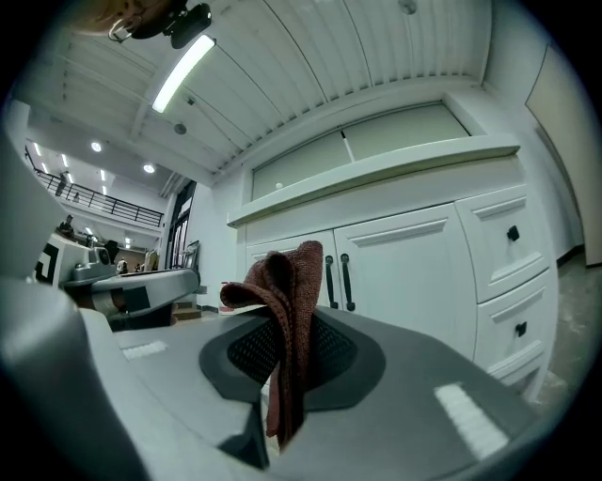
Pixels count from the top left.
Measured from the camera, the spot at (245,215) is forty-six centimetres away.
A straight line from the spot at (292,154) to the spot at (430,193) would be two hundred thirty-five centimetres long.
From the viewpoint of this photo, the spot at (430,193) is twenty-five centimetres away.
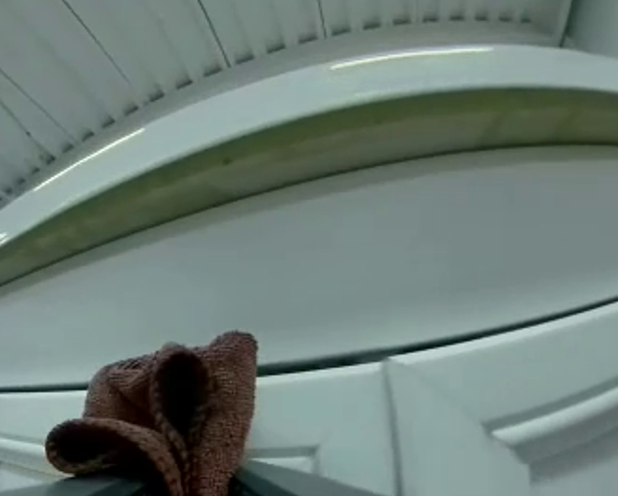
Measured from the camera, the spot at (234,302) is thirteen centimetres away.
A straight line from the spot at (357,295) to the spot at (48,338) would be nineteen centimetres long.
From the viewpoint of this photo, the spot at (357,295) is thirteen centimetres away.
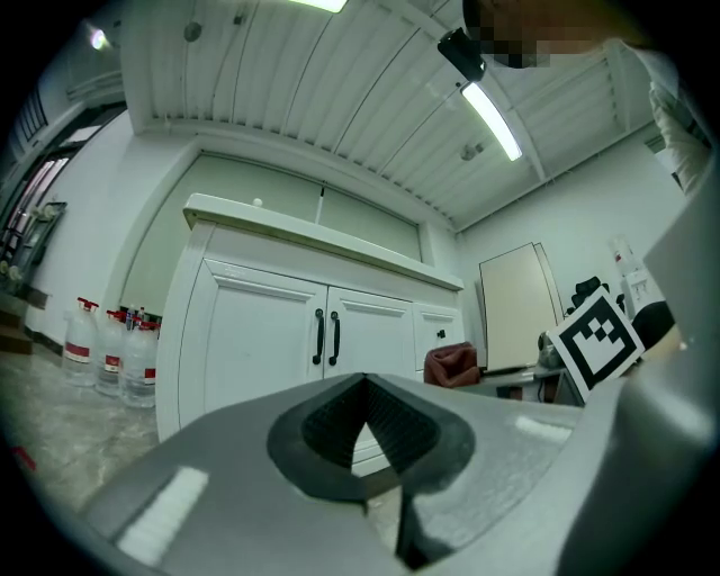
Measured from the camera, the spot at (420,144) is one hundred seventy-five centimetres away.
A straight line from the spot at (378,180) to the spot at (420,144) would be seventy-seven centimetres long.
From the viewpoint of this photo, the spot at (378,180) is two hundred twenty-five centimetres away.
